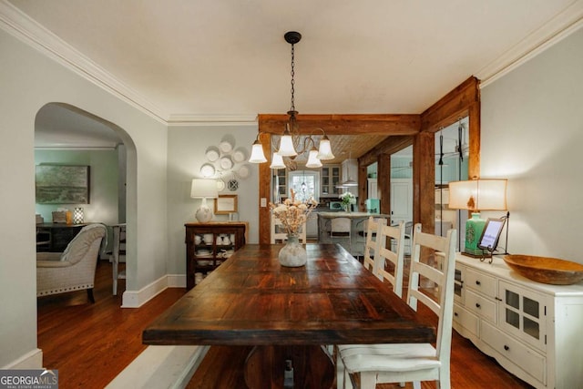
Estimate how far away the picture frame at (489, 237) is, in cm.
215.6
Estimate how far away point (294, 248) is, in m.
1.792
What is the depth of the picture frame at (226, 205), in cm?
370.9
